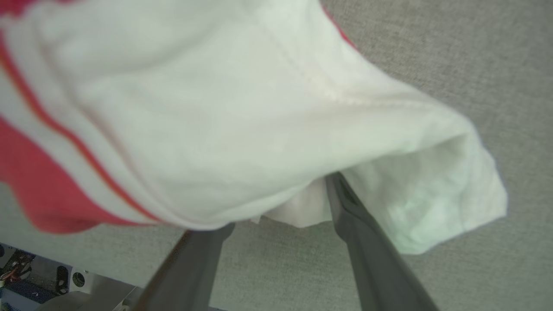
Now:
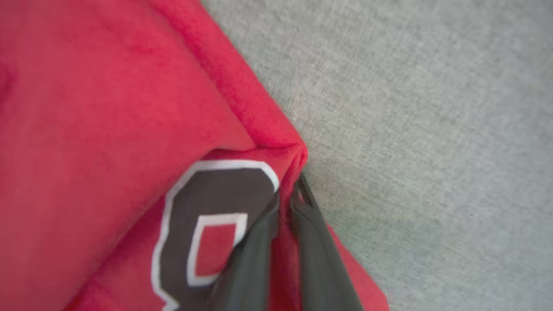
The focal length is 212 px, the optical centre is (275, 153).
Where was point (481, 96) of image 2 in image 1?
out of view
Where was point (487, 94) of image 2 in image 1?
out of view
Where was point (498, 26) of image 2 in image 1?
out of view
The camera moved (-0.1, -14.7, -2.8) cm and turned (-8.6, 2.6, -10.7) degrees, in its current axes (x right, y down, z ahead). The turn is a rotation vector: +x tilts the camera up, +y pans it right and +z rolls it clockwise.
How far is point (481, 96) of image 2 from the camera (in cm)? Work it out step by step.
Match in image 1: out of view, so can't triangulate
Depth ~ 8.6 cm
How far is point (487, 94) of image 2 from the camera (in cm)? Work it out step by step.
Match in image 1: out of view, so can't triangulate
Depth ~ 8.5 cm
